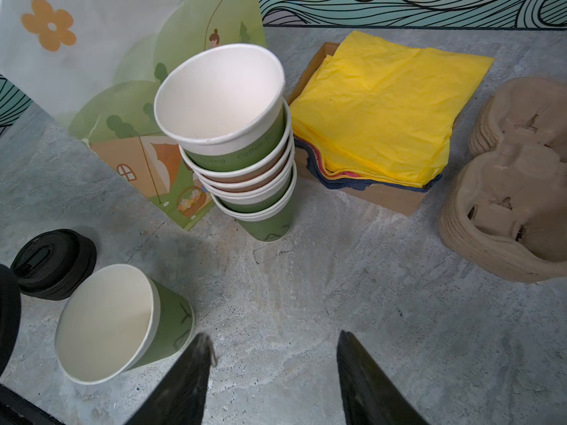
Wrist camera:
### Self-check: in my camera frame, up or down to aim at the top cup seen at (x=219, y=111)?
Up

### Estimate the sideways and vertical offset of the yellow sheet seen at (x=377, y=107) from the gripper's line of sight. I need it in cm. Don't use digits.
Right fifteen centimetres, up six centimetres

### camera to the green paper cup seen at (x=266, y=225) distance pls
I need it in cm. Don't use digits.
Twenty-five centimetres

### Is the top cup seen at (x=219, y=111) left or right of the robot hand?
Left

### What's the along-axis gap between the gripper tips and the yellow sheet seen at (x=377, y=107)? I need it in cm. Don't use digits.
Thirty centimetres

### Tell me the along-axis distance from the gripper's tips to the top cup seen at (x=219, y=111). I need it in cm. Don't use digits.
Fifteen centimetres

